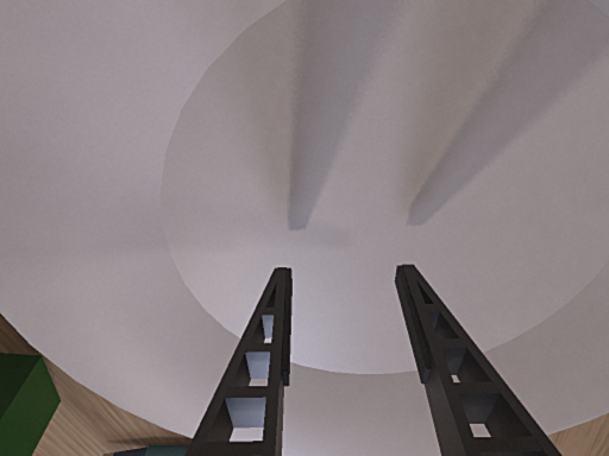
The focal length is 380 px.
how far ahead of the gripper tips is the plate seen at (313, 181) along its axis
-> 1.4 cm.
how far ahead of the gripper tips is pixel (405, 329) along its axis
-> 1.1 cm.
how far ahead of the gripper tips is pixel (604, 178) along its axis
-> 1.4 cm.
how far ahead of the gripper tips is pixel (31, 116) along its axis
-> 0.5 cm.
